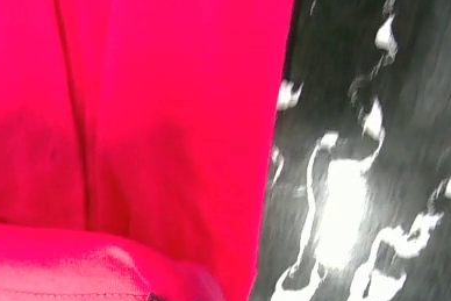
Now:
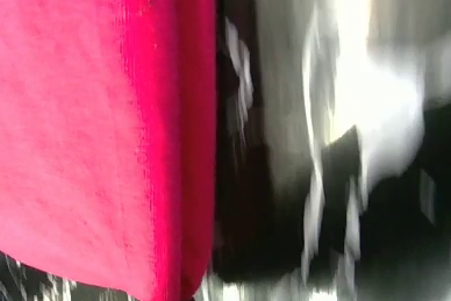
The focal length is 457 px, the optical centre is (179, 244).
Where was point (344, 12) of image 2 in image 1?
[328, 141]
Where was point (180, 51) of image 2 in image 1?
[261, 153]
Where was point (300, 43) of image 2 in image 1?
[308, 151]
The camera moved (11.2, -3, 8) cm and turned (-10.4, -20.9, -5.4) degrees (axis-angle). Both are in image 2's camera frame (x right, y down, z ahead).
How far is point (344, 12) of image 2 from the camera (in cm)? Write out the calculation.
In image 1: (328, 141)
Lens distortion: small
With the camera's turn undone = (328, 141) rotated by (10.4, 20.9, 5.4) degrees = (586, 40)
Shift in x = 586 - 344 = 242 px
Pixels from centre = 586 - 179 = 407 px
Depth = (focal length * move right - pixels from centre * move ahead) / shift = (457 * 11.2 - 407 * 8) / 242 = (5118.4 - 3256) / 242 = 1862.4 / 242 = 7.7 cm
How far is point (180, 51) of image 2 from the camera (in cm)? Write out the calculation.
In image 1: (261, 153)
Lens distortion: small
With the camera's turn undone = (261, 153) rotated by (10.4, 20.9, 5.4) degrees = (482, 58)
Shift in x = 482 - 180 = 302 px
Pixels from centre = 482 - 179 = 303 px
Depth = (focal length * move right - pixels from centre * move ahead) / shift = (457 * 11.2 - 303 * 8) / 302 = (5118.4 - 2424) / 302 = 2694.4 / 302 = 8.9 cm
